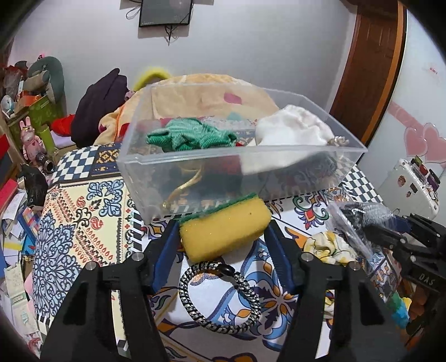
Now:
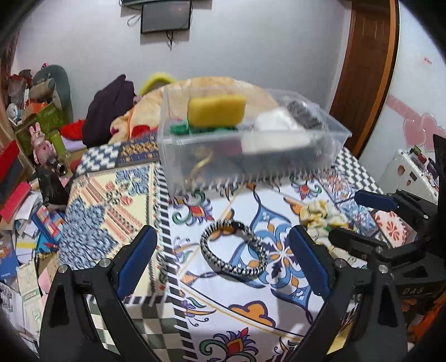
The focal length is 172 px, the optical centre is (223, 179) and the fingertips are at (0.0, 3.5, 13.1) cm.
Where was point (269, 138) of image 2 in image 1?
[273, 154]
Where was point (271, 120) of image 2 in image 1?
[274, 129]
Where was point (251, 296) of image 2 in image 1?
[239, 348]
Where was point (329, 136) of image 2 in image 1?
[342, 152]
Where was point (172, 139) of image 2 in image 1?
[139, 158]
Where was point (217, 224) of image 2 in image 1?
[200, 267]
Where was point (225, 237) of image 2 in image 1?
[211, 281]
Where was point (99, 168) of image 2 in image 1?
[72, 178]
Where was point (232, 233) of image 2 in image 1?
[219, 277]
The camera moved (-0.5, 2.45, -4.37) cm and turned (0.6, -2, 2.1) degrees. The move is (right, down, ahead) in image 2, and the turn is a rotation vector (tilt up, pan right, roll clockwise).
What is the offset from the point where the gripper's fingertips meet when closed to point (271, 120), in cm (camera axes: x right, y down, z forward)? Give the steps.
In image 1: (274, 129)
Lens distortion: small
Without the rotation = (274, 129) rotated by (-0.6, 2, -2.1) degrees = (279, 128)
Disparity in x = 279 - 271 = 8 px, too small to triangulate
Depth ~ 22.2 cm
Right of the camera ~ 6.8 cm
Down from the camera ~ -8.2 cm
From the fingertips = (right, down, depth) - fingertips = (6.8, -8.2, 22.2) - (0.0, 3.5, 13.1) = (6.8, -11.7, 9.1) cm
Is that point where the fingertips would close? no
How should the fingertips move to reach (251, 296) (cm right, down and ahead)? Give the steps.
In image 1: (239, 348)
Lens distortion: too large to triangulate
Depth ~ 12.0 cm
Right of the camera ~ 2.4 cm
Down from the camera ~ 10.0 cm
From the fingertips = (right, down, depth) - fingertips = (2.4, 10.0, 12.0) - (0.0, 3.5, 13.1) = (2.4, 6.5, -1.1) cm
Is that point where the fingertips would close? no
